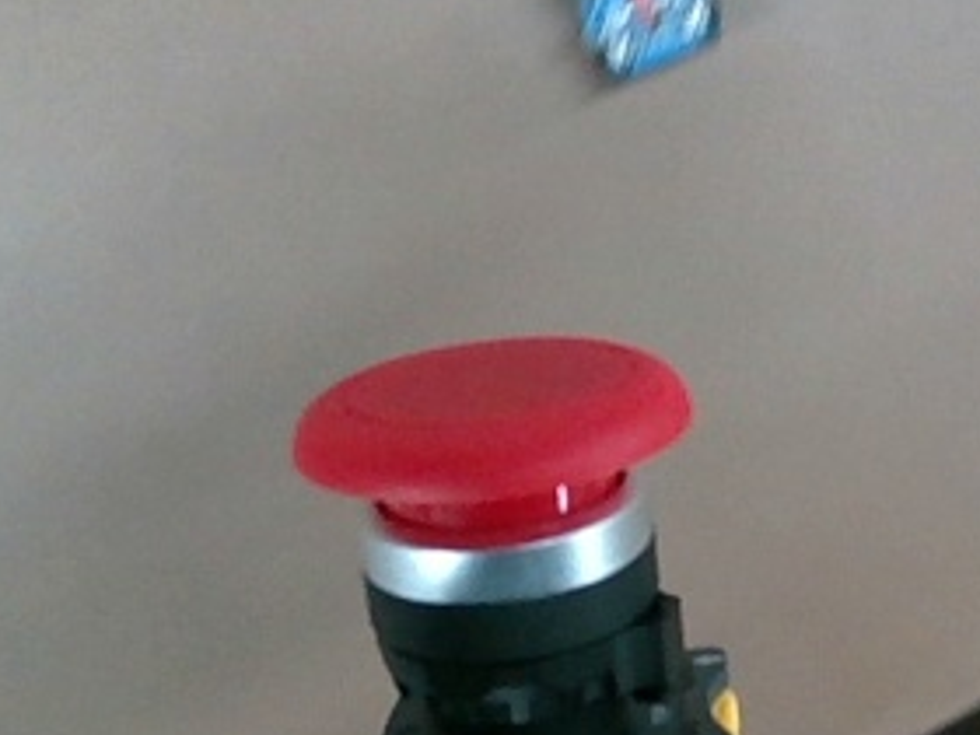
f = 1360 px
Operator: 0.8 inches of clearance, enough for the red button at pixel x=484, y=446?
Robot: No
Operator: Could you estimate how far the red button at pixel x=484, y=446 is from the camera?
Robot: Approx. 0.129 meters
